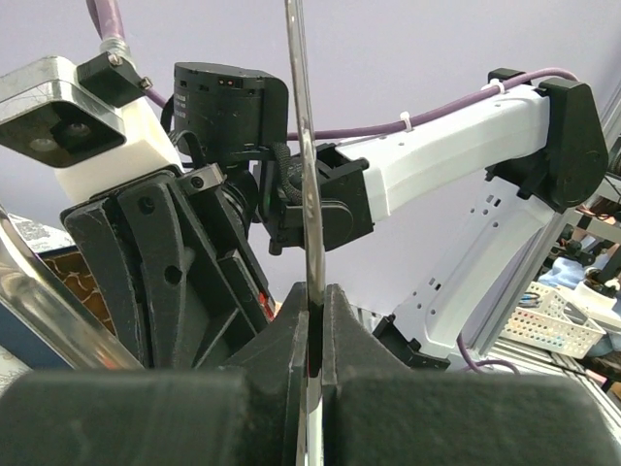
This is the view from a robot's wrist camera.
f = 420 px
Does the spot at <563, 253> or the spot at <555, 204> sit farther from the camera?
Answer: The spot at <563, 253>
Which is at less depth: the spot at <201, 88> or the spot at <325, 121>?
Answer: The spot at <201, 88>
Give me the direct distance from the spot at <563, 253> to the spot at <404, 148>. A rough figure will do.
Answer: ~52 inches
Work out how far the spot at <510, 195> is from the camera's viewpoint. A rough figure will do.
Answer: ~16 inches
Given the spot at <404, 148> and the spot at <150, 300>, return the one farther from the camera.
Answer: The spot at <404, 148>
